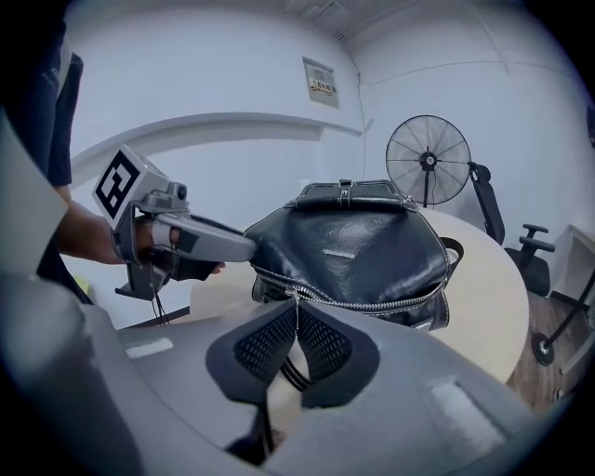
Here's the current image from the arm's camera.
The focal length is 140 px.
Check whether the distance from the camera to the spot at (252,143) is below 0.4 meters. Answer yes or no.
No

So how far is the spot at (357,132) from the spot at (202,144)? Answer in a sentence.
A string stretched from the spot at (357,132) to the spot at (202,144) would measure 1.610 meters.

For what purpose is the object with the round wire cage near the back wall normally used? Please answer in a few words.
Circulating air to cool people

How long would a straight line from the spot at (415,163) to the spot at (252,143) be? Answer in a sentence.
The distance from the spot at (415,163) to the spot at (252,143) is 1.342 meters.

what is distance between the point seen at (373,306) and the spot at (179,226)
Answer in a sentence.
A string stretched from the point seen at (373,306) to the spot at (179,226) would measure 0.183 meters.

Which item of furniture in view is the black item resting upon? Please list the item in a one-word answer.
Table

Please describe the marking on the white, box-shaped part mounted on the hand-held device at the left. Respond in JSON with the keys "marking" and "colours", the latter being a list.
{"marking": "square fiducial-style marker", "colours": ["black", "white"]}

